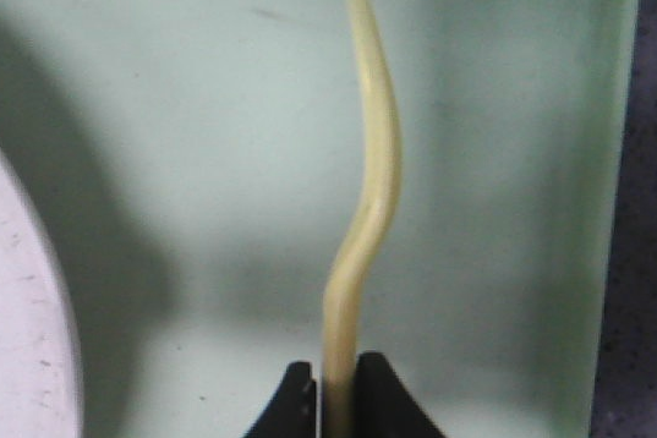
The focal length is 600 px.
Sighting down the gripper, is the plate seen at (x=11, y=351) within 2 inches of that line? No
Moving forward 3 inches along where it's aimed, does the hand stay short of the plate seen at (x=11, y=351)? No
